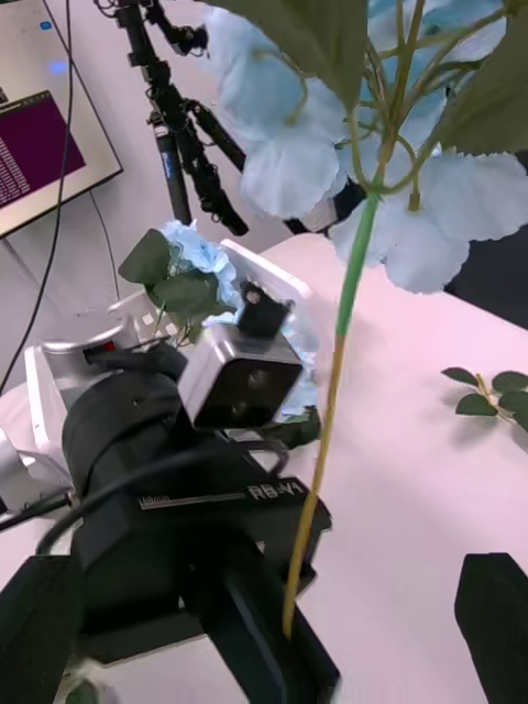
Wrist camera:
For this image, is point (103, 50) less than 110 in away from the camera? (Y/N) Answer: Y
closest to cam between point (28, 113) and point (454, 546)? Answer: point (454, 546)
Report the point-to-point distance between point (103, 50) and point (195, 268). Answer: 62.8 in
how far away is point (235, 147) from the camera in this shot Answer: 42.0 in
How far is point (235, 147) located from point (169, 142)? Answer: 7.4 in
